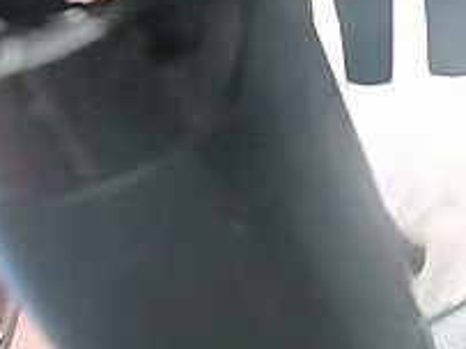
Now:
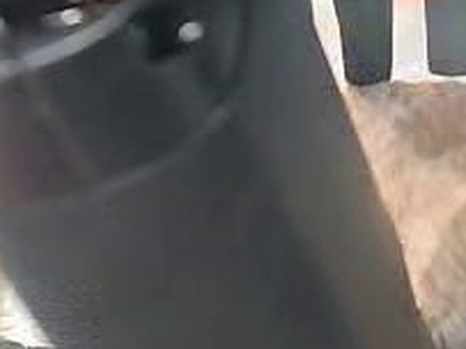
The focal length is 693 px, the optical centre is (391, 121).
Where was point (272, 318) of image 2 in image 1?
on the gripper
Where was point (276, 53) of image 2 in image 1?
on the gripper
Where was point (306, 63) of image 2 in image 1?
on the gripper
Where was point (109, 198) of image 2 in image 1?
on the gripper
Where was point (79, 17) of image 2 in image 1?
on the gripper
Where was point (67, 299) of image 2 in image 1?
on the gripper
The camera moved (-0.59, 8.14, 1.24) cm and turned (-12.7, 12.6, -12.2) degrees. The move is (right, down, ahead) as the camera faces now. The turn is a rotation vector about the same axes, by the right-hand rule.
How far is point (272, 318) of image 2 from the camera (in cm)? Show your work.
In image 1: it moves with the camera, so can't triangulate
Depth ≈ 6.4 cm
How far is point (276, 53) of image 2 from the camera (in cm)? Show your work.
In image 1: it moves with the camera, so can't triangulate
Depth ≈ 5.8 cm
